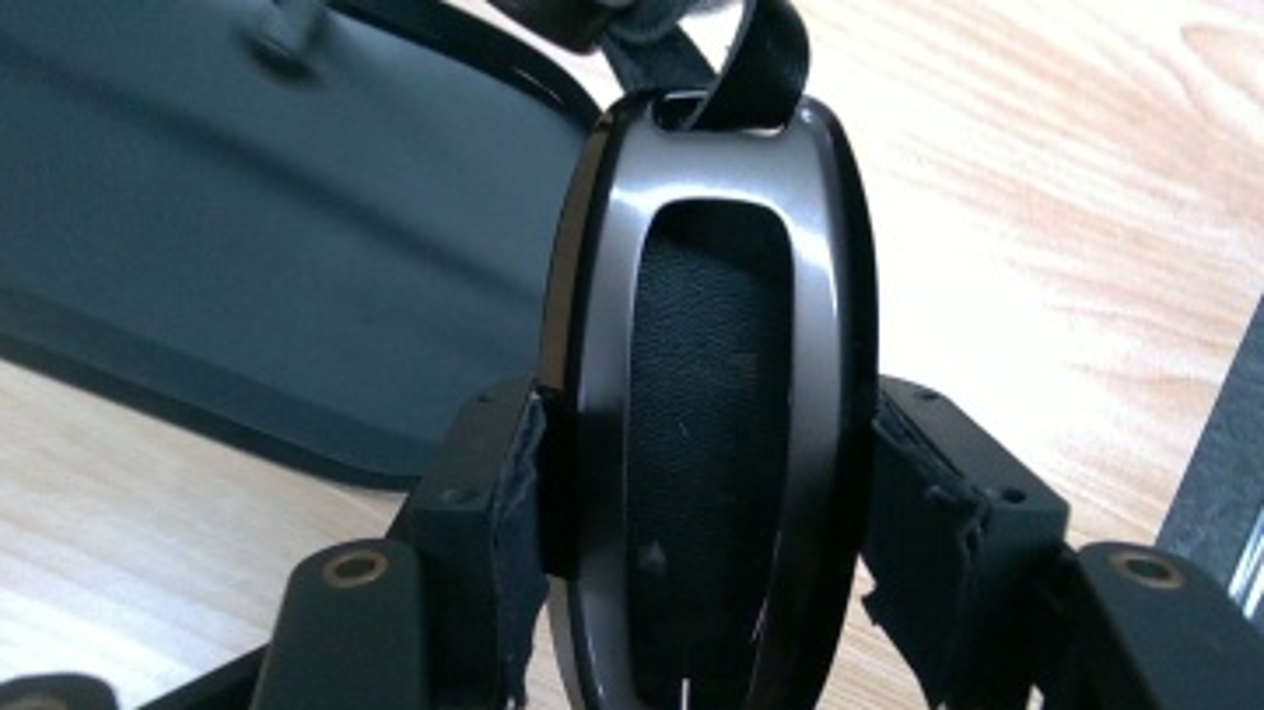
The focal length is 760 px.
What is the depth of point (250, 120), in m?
0.26
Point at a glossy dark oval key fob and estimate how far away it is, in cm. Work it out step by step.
Pixel: (709, 348)
Edges: (547, 440), (863, 440)
Size in pixels = 863 - 547 = 316 px
Physical size ≈ 3.8 cm
Distance = focal length * physical size / size in pixels = 760 * 3.8 / 316 = 9.1 cm
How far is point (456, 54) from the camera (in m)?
0.26
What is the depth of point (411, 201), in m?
0.26
